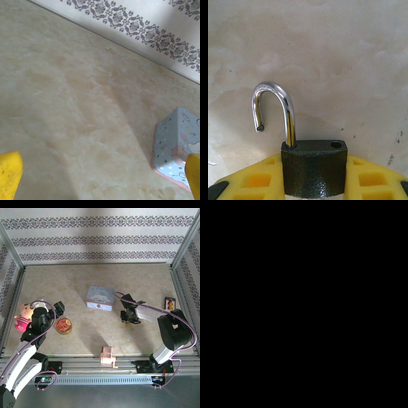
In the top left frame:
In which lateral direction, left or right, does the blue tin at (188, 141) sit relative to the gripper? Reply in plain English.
To center on the blue tin at (188, 141), the arm must translate right.
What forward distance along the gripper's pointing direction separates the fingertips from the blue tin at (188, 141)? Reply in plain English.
Counting only the direction the gripper points, the blue tin at (188, 141) is ahead of the jaw tips by 16.5 cm.
